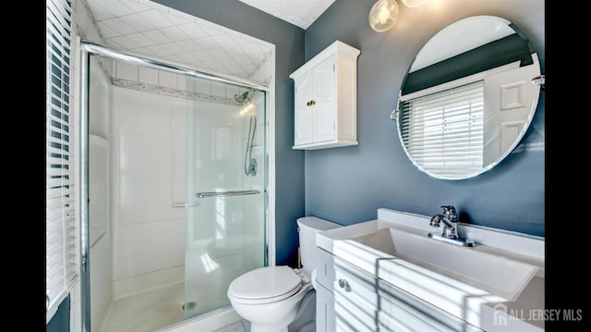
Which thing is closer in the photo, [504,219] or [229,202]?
[504,219]

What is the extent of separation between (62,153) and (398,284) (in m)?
1.57

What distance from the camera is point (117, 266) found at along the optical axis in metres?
2.06

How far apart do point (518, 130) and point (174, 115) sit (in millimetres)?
2648

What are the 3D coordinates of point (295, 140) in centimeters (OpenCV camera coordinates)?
(0, -22, 187)

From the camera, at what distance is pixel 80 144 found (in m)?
1.27

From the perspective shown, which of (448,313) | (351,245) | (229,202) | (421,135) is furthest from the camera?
(229,202)

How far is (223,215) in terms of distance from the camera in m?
1.86

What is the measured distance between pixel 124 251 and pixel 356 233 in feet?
7.38

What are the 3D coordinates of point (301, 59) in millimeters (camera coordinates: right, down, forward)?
(55, -980, 2035)

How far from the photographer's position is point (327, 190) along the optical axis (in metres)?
1.77

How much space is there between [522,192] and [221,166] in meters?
1.81

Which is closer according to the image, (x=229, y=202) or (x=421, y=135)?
(x=421, y=135)

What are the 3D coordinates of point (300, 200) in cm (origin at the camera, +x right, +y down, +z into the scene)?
(5, 31, 201)

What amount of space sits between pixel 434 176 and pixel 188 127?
1.71 metres

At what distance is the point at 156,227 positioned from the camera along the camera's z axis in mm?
2266

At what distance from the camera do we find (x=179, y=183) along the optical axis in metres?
2.38

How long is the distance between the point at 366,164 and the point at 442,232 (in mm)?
579

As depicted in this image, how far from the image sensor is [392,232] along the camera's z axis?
1.12 m

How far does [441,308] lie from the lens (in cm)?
60

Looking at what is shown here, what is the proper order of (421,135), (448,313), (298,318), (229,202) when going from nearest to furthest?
(448,313) → (421,135) → (298,318) → (229,202)

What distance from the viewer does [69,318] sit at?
3.83ft

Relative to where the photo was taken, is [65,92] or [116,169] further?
[116,169]
